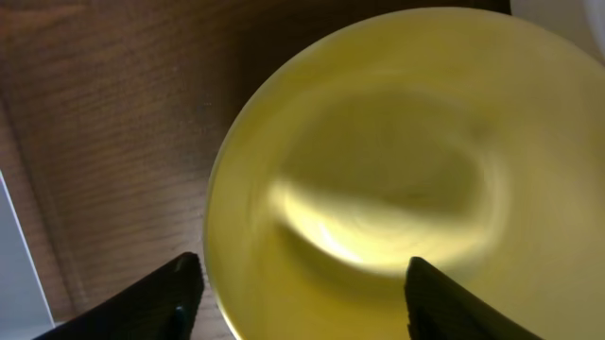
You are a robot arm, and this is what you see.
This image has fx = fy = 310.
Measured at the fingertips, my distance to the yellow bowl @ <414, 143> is 6.7 cm.
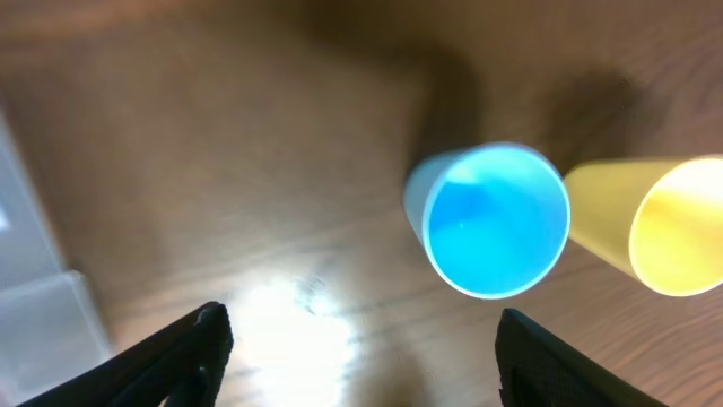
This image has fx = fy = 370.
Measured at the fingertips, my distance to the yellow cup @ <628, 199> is 18.2 cm.
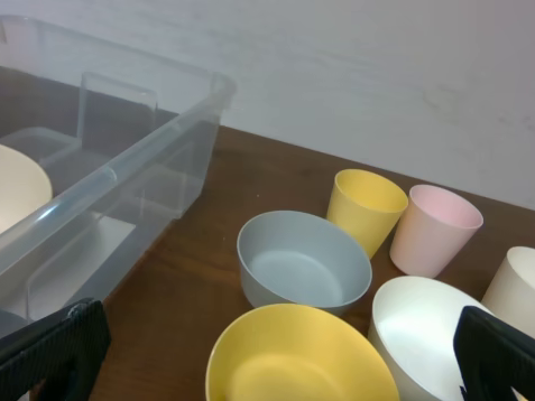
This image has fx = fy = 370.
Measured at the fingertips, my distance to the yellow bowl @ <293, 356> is 19.4 cm.
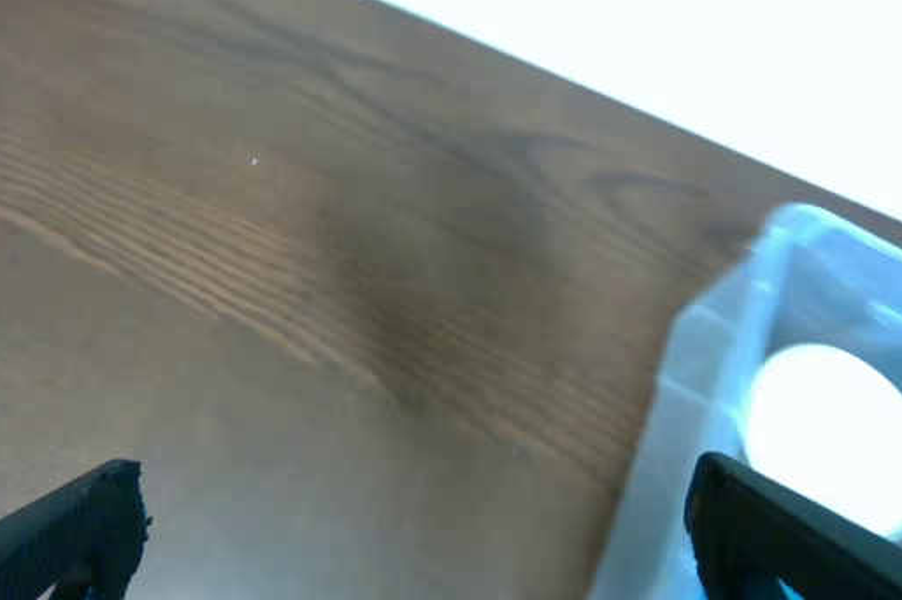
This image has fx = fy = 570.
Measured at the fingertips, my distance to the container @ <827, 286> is 39.8 cm.
